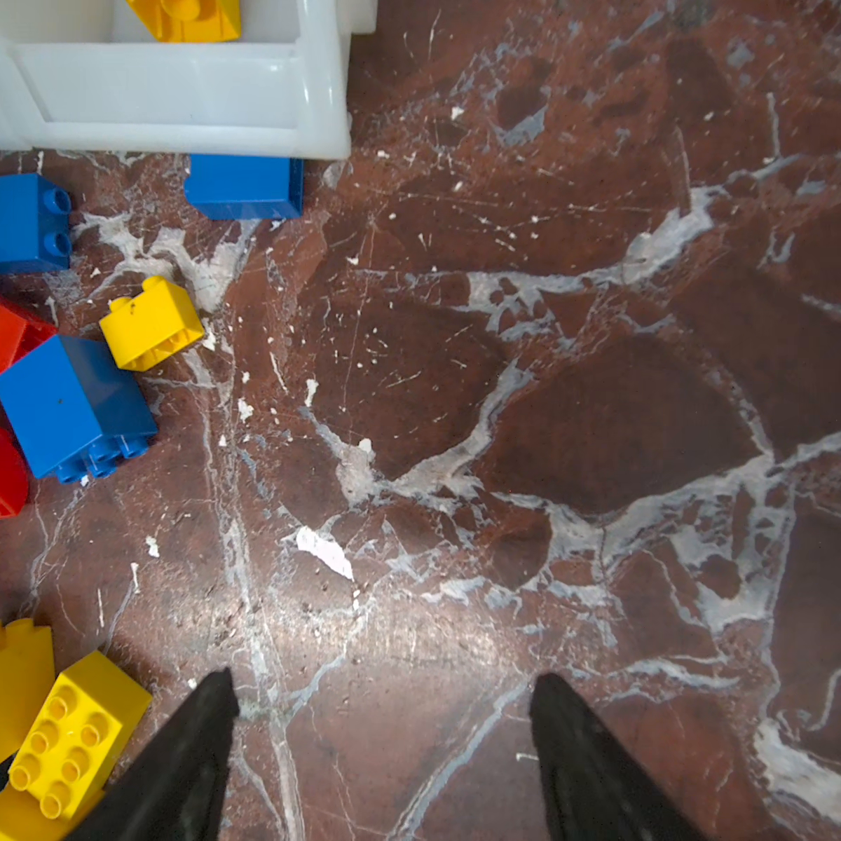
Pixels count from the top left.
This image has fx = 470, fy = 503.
Would shifting the adjacent small yellow plastic brick at (97, 702) to the right be the way to align it with the stationary gripper?
Yes.

If the goal is alignment with the blue brick at (73, 404), is the correct sideways move for the gripper right or left?
Left.

Where is the adjacent small yellow plastic brick at (97, 702) vertically in the frame compared to the blue brick at (73, 404), up or down?
Down.

